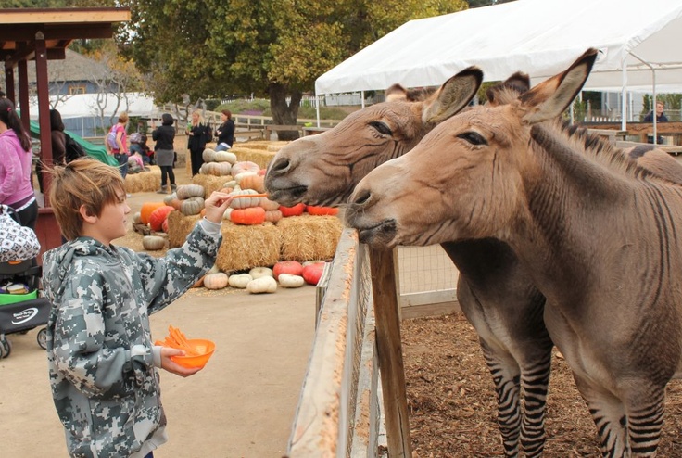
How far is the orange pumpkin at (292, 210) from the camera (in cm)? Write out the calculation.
Edges: (279, 209), (306, 206)
Real size ≈ 39.5 cm
Apparent size = sqrt((306 - 279)^2 + (209 - 206)^2) = 27 px
Focal length ≈ 740 px
Distance from the camera = focal length * real size / apparent size = 740 * 39.5 / 27 = 1082.6 cm
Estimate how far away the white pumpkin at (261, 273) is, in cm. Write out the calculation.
Edges: (248, 273), (272, 272)
Real size ≈ 31.2 cm
Apparent size = sqrt((272 - 248)^2 + (273 - 272)^2) = 24 px
Distance from the camera = focal length * real size / apparent size = 740 * 31.2 / 24 = 962.0 cm
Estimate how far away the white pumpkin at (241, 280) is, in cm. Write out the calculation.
Edges: (227, 279), (252, 279)
Real size ≈ 31.9 cm
Apparent size = 252 - 227 = 25 px
Distance from the camera = focal length * real size / apparent size = 740 * 31.9 / 25 = 944.2 cm
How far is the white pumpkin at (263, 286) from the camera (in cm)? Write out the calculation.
Edges: (246, 286), (277, 284)
Real size ≈ 38.8 cm
Apparent size = sqrt((277 - 246)^2 + (286 - 284)^2) = 31 px
Distance from the camera = focal length * real size / apparent size = 740 * 38.8 / 31 = 926.2 cm
